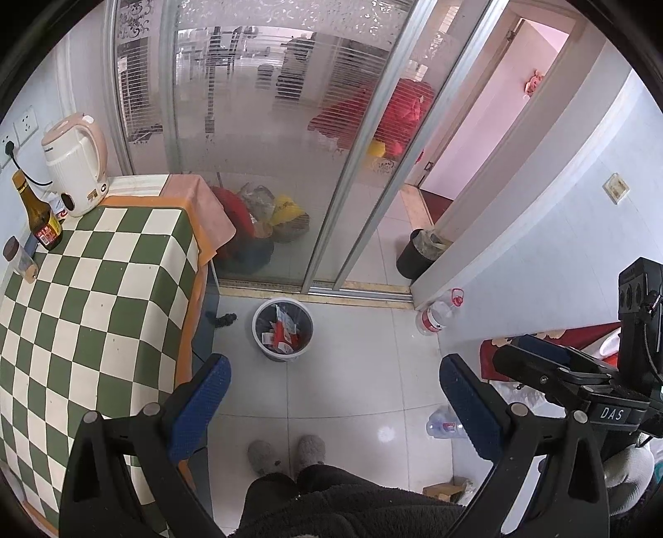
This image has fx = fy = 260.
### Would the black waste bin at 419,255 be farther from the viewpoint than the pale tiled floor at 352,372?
yep

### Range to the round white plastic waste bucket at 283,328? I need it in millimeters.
969 mm

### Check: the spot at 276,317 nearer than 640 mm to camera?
nope

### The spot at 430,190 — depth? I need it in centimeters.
225.6 cm

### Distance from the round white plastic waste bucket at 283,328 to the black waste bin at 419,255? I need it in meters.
0.883 m

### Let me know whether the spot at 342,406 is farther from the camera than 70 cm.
yep

